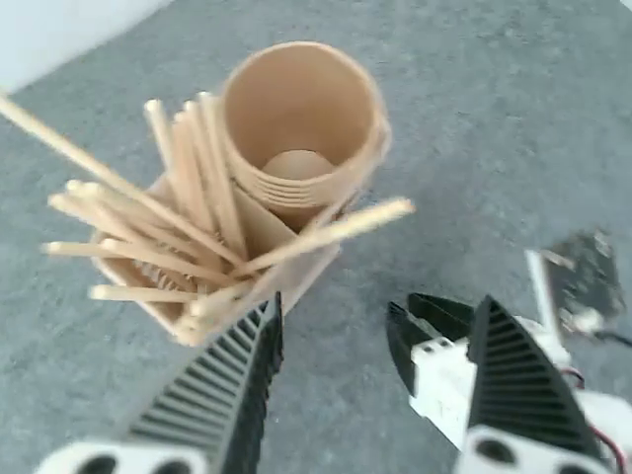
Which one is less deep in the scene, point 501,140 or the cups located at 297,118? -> The cups located at 297,118
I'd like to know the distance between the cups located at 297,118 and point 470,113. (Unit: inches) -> 9.8 in
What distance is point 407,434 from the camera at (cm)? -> 32.3 cm
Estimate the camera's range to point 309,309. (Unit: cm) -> 35.2 cm
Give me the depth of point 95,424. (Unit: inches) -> 12.2 in
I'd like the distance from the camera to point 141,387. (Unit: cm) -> 32.2 cm
